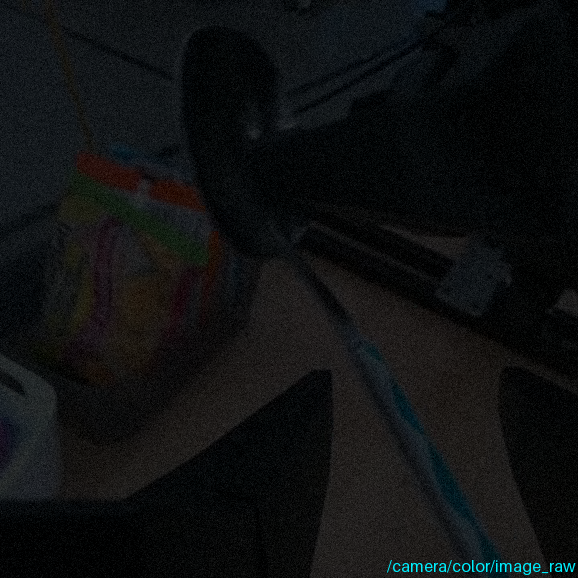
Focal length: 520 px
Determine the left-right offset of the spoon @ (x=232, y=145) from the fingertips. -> Left by 0.045 m.
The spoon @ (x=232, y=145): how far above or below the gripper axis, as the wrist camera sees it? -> Up by 0.045 m.
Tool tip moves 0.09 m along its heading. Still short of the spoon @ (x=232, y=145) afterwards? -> No.
